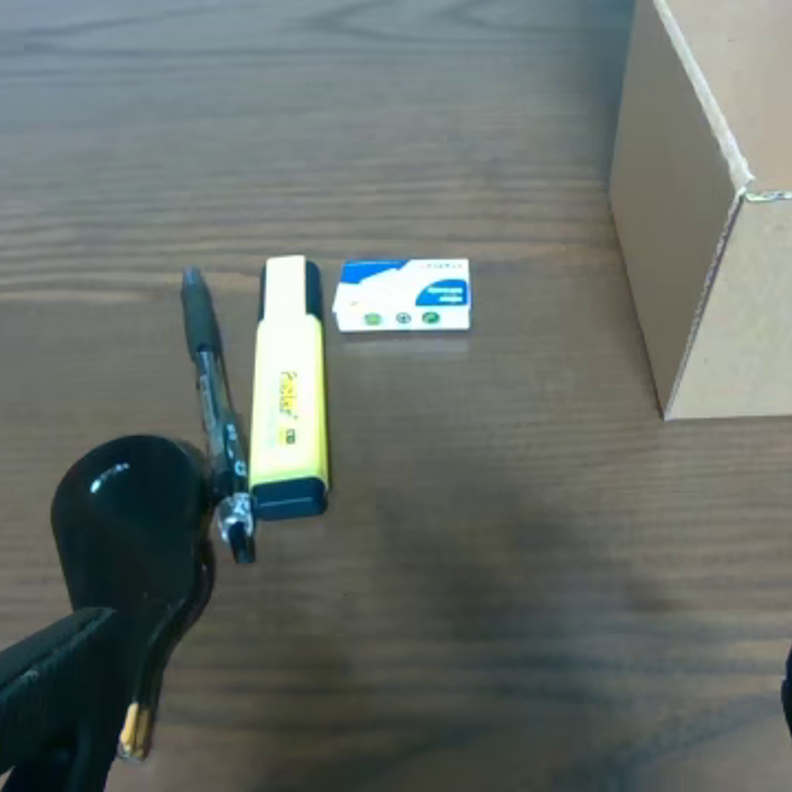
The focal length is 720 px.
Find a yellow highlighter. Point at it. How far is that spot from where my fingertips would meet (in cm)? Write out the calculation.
Where the fingertips would meet: pixel (446, 649), depth ~ 9.5 cm
Yellow highlighter: pixel (287, 397), depth ~ 24.9 cm
Forward = object depth - fingertip depth = 24.9 - 9.5 = 15.4 cm
Right of the fingertips ~ -5.7 cm
Down from the fingertips ~ -3.4 cm
Straight-line distance = sqrt(forward**2 + right**2 + down**2) = sqrt(15.4**2 + (-5.7)**2 + (-3.4)**2) = 16.8 cm
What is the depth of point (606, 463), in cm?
24.7
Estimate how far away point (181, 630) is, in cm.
21.2
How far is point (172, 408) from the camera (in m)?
0.267
